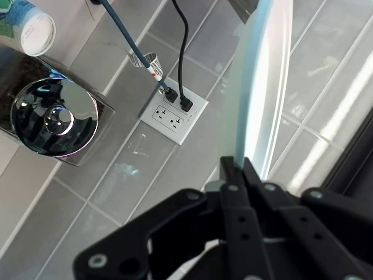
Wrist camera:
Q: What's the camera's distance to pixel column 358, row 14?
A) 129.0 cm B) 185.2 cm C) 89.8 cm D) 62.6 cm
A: D)
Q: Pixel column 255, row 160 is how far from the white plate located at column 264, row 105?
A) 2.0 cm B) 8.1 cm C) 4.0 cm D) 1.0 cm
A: C)
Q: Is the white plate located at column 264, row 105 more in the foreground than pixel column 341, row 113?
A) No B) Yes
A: B)
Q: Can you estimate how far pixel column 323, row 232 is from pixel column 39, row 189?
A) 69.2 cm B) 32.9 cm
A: A)
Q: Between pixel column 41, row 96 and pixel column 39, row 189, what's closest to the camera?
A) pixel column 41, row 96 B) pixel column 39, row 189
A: A)
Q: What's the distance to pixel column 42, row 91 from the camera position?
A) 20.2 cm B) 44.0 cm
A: B)
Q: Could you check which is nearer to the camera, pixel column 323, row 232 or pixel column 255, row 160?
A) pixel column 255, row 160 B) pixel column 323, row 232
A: B)
